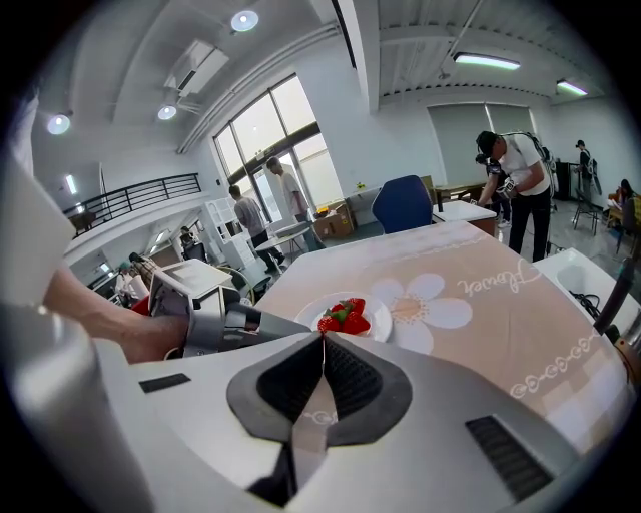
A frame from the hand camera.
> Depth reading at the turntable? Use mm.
I can't find the turntable in this picture.
> I wonder if pixel (390,267) is further away from the camera than pixel (361,244). Yes or no?
no
> In terms of distance from the camera, does pixel (220,186) exceed the plate? Yes or no?
yes
